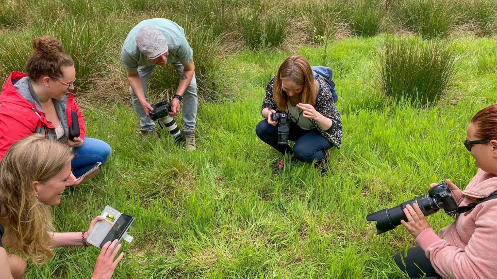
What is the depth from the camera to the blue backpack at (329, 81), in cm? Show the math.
Opposite edges: (311, 66), (337, 99)
Physical size parallel to the image plane ≈ 38.8 cm
Size in pixels = √((337 - 311)² + (99 - 66)²) = 42 px
Focal length ≈ 330 px
Distance from the camera = focal length · physical size / size in pixels = 330 · 38.8 / 42 = 304.9 cm
